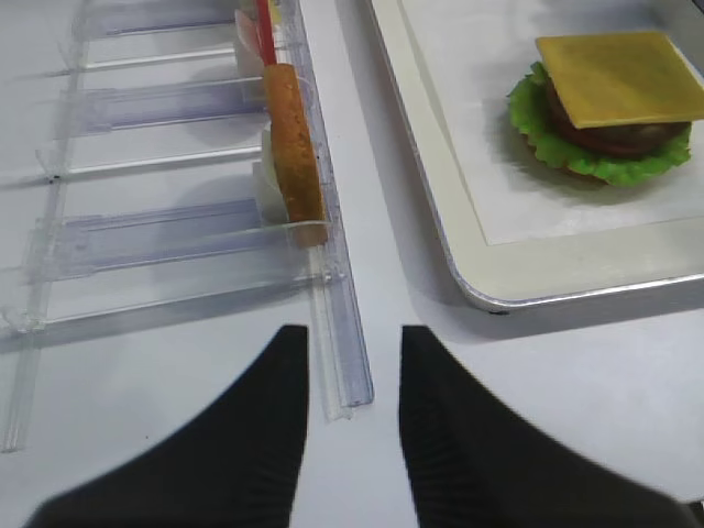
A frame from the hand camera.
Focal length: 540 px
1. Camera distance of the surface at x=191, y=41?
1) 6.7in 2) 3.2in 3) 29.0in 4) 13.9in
4
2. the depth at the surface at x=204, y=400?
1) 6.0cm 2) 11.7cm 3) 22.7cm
3
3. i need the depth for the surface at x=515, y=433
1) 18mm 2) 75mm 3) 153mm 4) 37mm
2
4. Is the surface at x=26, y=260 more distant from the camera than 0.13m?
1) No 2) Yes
2
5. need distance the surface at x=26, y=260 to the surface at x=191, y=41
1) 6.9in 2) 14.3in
1
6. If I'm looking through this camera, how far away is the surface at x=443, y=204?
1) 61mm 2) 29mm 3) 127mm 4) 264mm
4
